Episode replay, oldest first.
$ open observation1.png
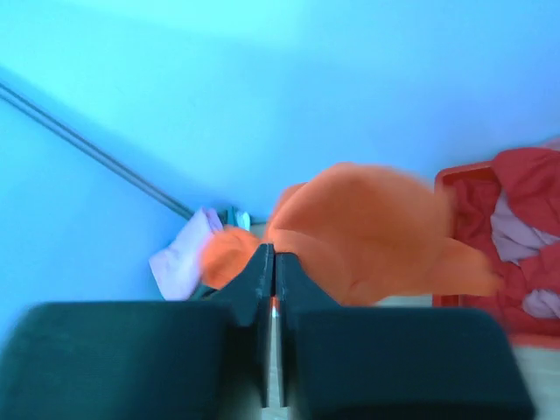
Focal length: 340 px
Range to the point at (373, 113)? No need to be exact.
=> 55 cm
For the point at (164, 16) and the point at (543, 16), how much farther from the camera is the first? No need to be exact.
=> 11 cm
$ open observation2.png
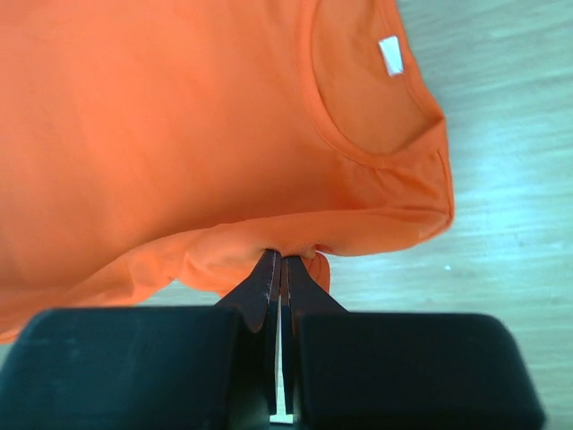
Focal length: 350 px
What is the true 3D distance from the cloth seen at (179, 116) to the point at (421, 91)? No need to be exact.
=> 21 cm
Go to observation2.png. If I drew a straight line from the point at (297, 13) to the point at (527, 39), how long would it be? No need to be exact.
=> 17 cm
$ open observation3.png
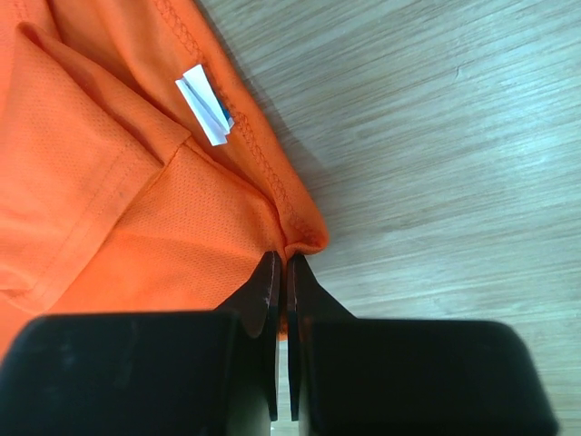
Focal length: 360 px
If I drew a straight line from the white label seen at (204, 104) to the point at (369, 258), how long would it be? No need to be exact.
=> 9 cm
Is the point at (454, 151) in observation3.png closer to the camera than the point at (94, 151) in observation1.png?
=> Yes
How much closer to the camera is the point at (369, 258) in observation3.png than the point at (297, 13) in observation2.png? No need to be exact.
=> 12 cm
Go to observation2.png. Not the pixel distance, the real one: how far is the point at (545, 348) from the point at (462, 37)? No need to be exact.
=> 25 cm
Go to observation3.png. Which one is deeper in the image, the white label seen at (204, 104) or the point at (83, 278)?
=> The point at (83, 278)
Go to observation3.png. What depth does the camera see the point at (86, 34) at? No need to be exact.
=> 14 cm
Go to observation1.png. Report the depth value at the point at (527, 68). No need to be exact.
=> 43 cm
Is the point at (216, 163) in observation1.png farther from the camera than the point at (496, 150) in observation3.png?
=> Yes
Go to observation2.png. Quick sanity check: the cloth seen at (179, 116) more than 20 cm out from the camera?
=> Yes
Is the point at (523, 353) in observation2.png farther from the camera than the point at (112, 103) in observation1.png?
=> No
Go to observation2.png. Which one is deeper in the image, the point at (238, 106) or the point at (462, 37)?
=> The point at (238, 106)
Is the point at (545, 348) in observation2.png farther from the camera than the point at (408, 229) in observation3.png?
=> Yes
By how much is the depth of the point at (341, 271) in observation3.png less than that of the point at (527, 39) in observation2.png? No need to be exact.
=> 8 cm
